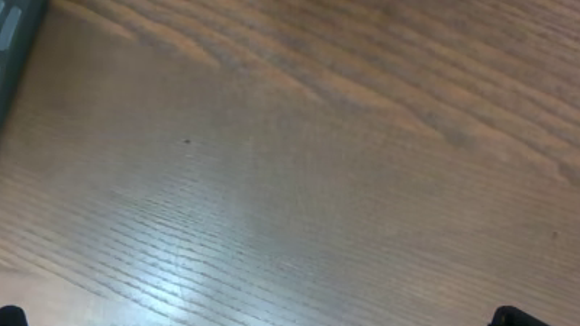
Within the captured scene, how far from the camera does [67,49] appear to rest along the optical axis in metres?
0.31

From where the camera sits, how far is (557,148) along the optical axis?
333 millimetres

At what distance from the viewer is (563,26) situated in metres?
0.33

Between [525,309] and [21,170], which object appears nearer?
[21,170]

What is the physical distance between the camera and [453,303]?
0.34m

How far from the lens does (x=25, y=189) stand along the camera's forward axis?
32.0 cm

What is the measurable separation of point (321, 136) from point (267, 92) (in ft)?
0.16

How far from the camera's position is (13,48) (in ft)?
0.91

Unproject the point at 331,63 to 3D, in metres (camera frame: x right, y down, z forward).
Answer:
(0.027, -0.068, 0.323)

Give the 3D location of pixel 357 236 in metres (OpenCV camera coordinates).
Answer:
(0.046, 0.052, 0.332)

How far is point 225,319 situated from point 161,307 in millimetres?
47

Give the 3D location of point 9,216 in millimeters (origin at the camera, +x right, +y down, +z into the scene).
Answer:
(-201, 38, 321)

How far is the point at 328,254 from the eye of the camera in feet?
1.09

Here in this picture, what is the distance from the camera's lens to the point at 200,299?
13.04 inches

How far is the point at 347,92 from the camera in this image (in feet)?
1.06

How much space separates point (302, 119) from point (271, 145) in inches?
1.08

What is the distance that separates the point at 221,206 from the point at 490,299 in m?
0.20

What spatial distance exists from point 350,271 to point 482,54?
0.17 meters

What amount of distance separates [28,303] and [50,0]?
216 mm
